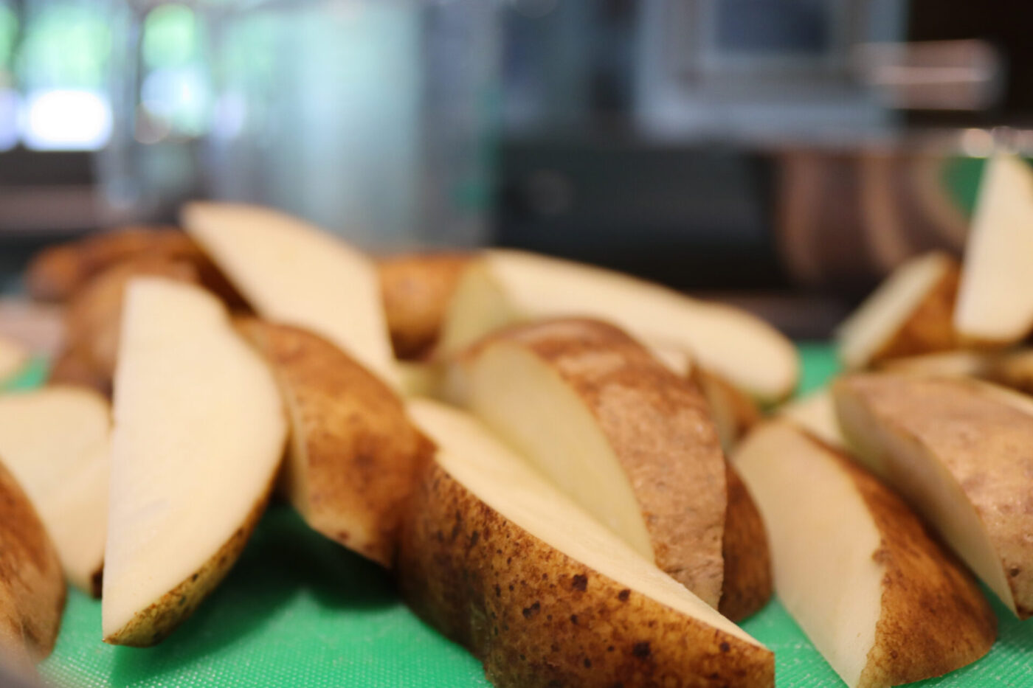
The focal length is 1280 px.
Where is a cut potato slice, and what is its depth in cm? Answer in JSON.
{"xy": [183, 458], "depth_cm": 30.5}
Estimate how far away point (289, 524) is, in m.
0.36
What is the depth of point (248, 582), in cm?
32.9
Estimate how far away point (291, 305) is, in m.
0.40
